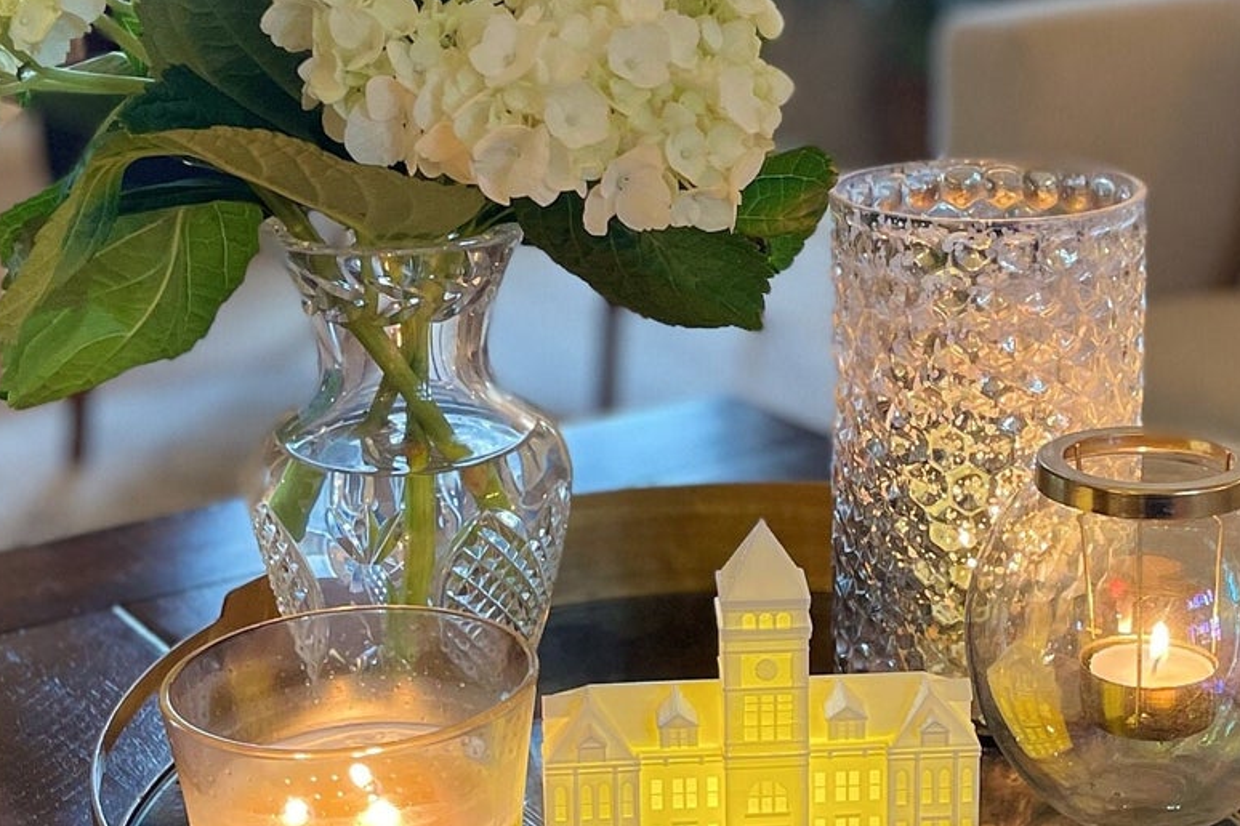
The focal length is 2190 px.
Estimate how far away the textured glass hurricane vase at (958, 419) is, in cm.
98.3
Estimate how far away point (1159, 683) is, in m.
0.828
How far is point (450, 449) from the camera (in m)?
0.915
